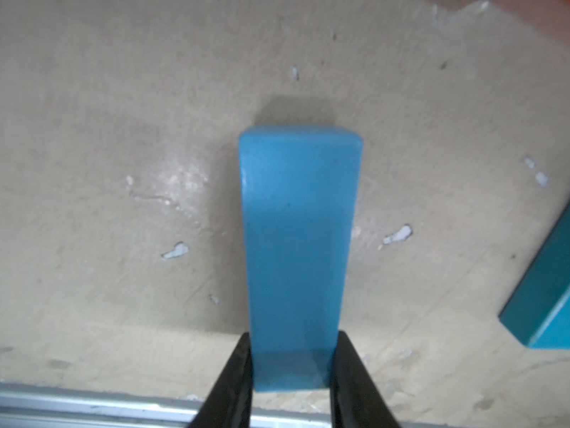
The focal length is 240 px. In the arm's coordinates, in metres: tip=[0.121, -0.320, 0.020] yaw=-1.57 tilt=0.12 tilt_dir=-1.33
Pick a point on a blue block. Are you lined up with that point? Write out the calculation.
Blue block: pixel (564, 291)
Going straight down, the gripper lands at: (298, 344)
Offset right in the image ~ 0.094 m
Offset up in the image ~ 0.024 m
Image right, in the arm's axes = (cos(yaw), sin(yaw)) = (cos(-1.57), sin(-1.57)) = (0.001, -1.000)
Image up, in the arm's axes = (-sin(yaw), cos(yaw)) = (1.000, 0.001)
Move = offset right * image right + offset up * image up = 0.094 * (0.001, -1.000) + 0.024 * (1.000, 0.001) = (0.024, -0.094) m
Goal = tip + move = (0.121, -0.320) + (0.024, -0.094) = (0.145, -0.414) m
Length of the move = sqrt(0.024**2 + (-0.094)**2) = 0.097 m
Lined up (within 0.02 m)? 0.097 >= 0.02, so no
